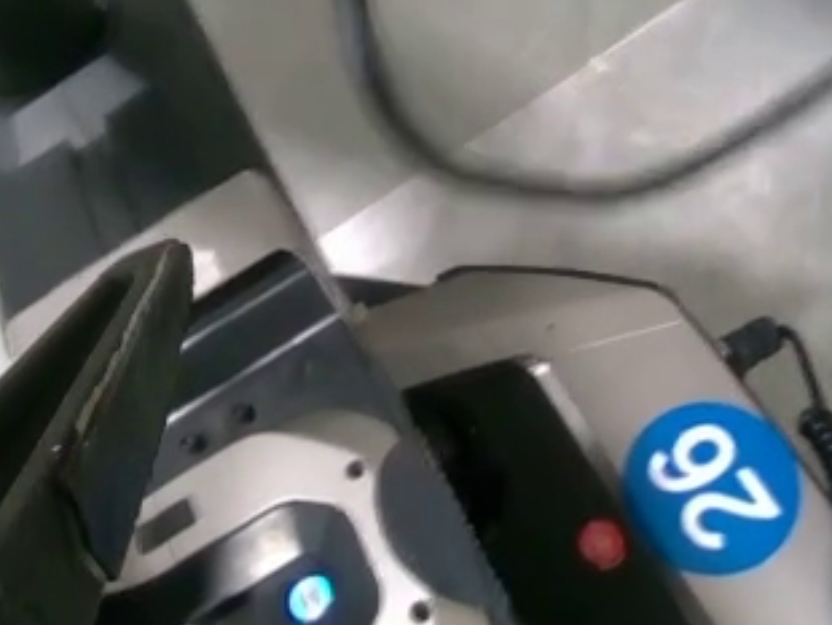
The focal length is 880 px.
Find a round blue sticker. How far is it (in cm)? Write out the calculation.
Location: (712, 462)
Edge pixels: (624, 488), (798, 488)
Size in pixels = 798 − 624 = 174 px
Real size ≈ 13.2 cm
Depth = focal length × real size / size in pixels = 880 × 13.2 / 174 = 66.8 cm
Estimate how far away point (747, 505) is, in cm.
67.3
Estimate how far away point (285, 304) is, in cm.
53.9
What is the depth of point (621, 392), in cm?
74.2
